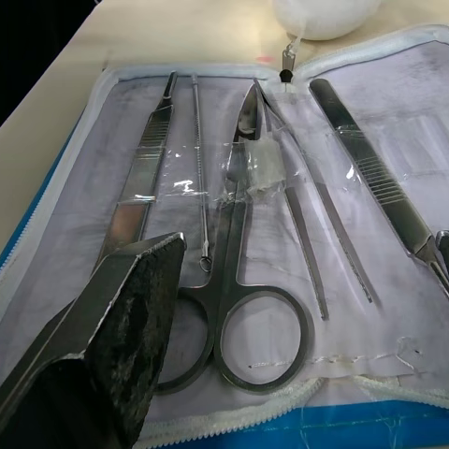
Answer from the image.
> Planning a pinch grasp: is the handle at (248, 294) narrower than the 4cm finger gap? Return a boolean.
true
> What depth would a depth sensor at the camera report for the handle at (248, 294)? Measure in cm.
~9.2cm
